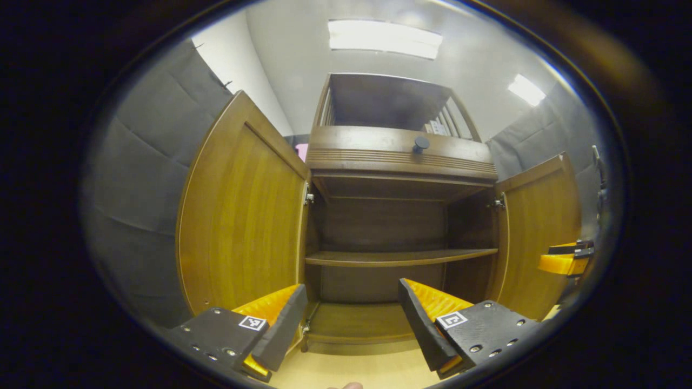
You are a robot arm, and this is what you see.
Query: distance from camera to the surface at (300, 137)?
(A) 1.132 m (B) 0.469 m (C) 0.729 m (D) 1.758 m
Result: (C)
